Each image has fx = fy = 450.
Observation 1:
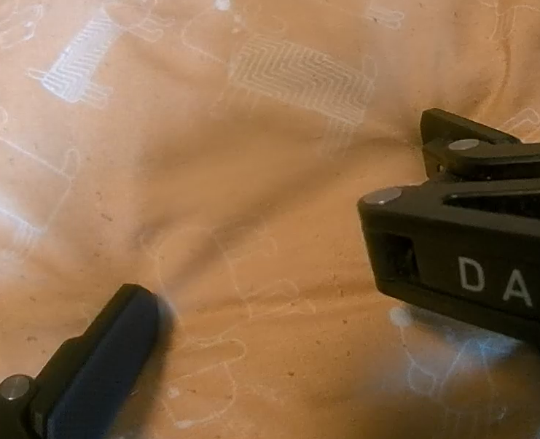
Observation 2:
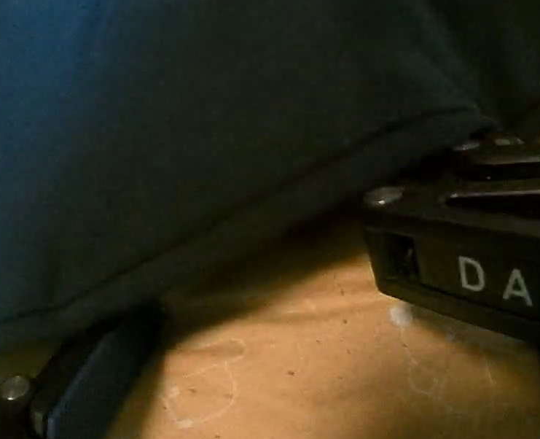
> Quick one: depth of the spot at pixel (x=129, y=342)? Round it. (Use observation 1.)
4 in.
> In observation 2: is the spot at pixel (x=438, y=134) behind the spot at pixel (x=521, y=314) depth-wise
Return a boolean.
True
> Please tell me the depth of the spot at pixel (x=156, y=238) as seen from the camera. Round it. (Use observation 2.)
4 in.
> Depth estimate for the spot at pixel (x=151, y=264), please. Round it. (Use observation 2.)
4 in.
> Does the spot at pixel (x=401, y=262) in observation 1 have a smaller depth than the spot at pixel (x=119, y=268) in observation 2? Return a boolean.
True
